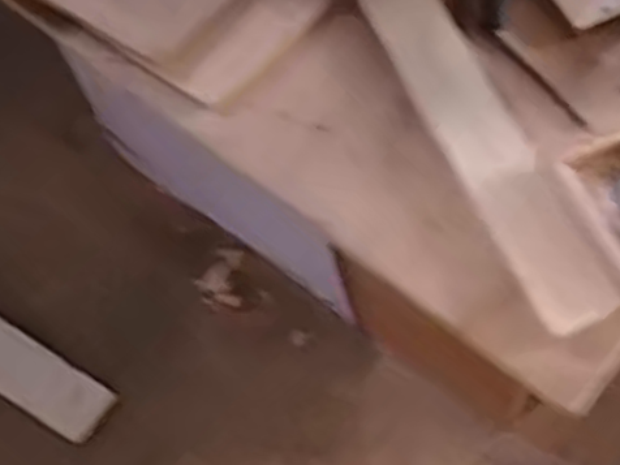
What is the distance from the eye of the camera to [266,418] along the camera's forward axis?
1470 mm

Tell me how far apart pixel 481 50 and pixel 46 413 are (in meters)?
0.976

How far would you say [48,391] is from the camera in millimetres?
1492

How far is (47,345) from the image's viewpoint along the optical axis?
1530mm

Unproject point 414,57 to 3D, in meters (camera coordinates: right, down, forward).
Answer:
(0.099, -0.163, 0.837)

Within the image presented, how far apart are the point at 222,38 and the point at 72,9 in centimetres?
13.5

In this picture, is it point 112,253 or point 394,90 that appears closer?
point 394,90

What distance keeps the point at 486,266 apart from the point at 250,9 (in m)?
0.347

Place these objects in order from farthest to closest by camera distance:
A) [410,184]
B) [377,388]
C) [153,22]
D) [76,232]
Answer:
[76,232], [377,388], [153,22], [410,184]

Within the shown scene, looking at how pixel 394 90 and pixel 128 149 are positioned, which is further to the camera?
pixel 128 149

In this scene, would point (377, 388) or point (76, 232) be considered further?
point (76, 232)

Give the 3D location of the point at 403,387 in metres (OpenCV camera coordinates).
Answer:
(0.155, 0.259, 1.467)

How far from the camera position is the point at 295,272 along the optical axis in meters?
1.542

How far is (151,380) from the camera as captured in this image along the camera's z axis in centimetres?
150.8

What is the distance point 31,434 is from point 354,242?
0.903 metres

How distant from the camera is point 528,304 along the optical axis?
0.710 meters

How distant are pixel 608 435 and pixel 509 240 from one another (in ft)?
2.439

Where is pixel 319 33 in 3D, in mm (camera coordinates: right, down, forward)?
(12, -188, 869)

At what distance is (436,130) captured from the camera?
81.2cm

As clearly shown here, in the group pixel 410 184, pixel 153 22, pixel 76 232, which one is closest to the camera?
pixel 410 184

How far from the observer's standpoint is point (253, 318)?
5.037 ft

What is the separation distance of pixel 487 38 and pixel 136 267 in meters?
0.914

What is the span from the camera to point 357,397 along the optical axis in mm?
1471
